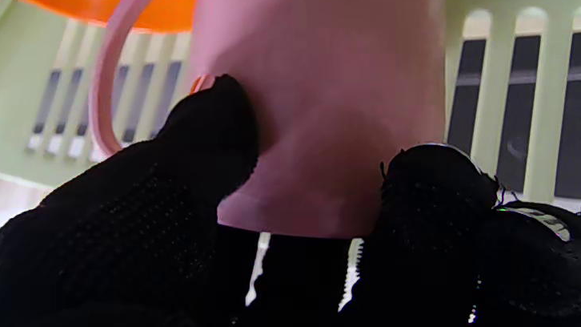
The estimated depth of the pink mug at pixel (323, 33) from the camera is 108 millimeters.
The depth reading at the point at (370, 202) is 112 millimeters.
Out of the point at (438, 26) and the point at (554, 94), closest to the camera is the point at (438, 26).
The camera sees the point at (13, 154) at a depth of 286 millimeters.
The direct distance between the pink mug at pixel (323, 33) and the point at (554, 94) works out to 122 millimeters.
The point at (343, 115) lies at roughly 109 millimeters from the camera.
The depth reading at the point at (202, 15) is 123 millimeters.
